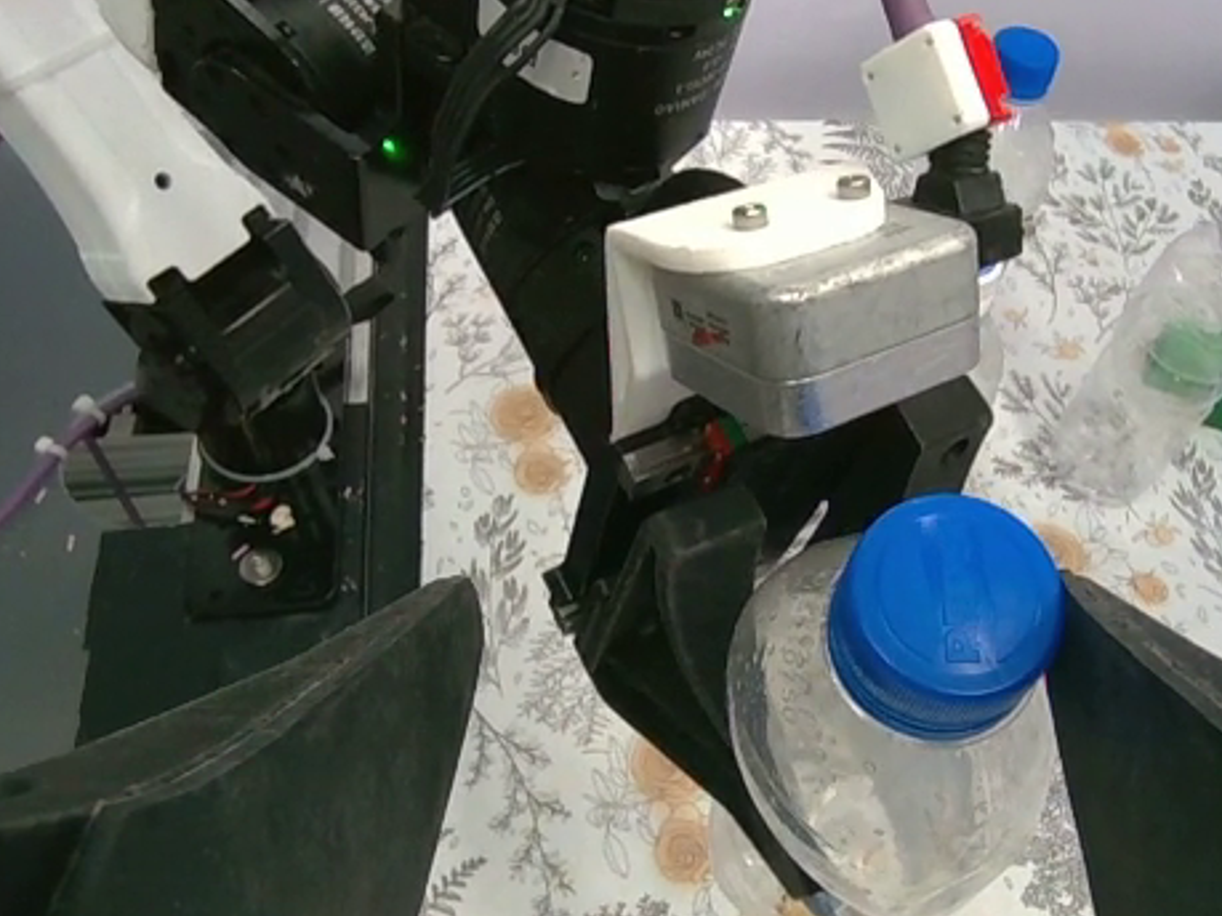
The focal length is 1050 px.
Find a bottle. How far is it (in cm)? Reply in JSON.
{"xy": [1207, 307], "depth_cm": 48.0}
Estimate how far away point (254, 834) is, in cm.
8.4
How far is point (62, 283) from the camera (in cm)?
59.8
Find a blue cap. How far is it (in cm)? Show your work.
Pixel: (946, 603)
Edge pixels: (891, 728), (1000, 509)
Apparent size = √((1000 - 891)² + (728 - 509)²) = 245 px
Physical size ≈ 3.3 cm
Depth = focal length · physical size / apparent size = 1050 · 3.3 / 245 = 14.1 cm
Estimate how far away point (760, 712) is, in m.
0.184
